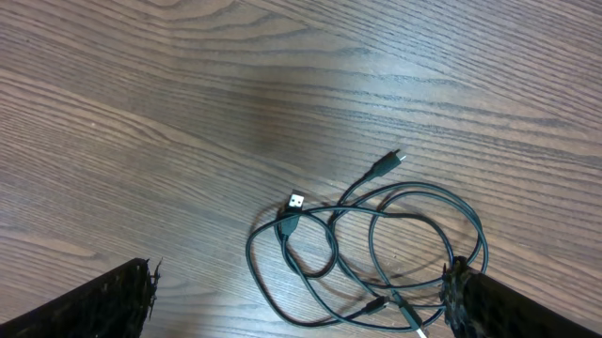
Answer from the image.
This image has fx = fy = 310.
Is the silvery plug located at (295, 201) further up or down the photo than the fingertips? Up.
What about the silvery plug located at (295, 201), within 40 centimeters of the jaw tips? Yes.
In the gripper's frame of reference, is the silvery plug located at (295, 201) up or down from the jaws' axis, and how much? 8.4 centimeters down.
